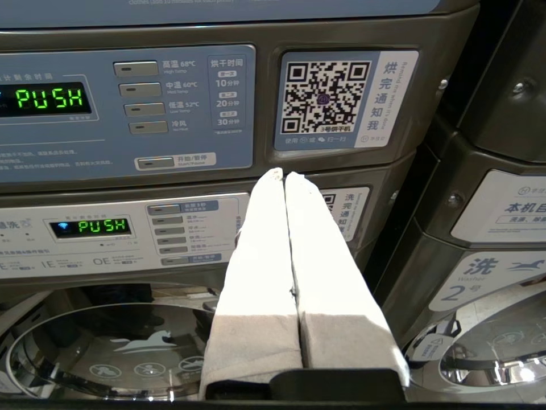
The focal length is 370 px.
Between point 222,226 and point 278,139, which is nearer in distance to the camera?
point 278,139

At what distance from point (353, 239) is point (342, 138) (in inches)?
5.99

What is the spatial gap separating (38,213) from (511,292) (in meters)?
0.63

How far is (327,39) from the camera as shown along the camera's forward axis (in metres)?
0.25

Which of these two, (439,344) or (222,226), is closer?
(222,226)

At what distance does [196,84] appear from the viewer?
0.25 m

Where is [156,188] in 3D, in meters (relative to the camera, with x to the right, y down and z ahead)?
(-0.101, -0.014, 0.316)

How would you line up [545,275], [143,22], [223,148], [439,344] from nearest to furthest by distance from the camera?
[143,22] → [223,148] → [545,275] → [439,344]

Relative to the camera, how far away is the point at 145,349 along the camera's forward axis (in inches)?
22.86

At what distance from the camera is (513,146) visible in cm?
35.8

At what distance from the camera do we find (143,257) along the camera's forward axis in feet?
1.24

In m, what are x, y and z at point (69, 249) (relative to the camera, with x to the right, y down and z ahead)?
(-0.201, 0.043, 0.354)

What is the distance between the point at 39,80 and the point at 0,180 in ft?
0.34

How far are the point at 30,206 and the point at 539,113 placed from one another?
0.45 meters

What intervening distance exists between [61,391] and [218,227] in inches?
20.79

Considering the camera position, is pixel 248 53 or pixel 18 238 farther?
pixel 18 238

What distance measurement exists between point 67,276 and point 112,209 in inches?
4.96

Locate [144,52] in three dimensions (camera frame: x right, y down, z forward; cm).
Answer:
(-8.1, -9.6, 23.1)

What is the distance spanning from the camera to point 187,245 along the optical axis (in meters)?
0.37

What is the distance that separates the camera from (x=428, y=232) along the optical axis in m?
0.47

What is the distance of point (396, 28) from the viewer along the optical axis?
254mm

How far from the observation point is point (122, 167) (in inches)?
11.47

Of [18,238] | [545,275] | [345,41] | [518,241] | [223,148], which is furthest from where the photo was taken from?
[545,275]
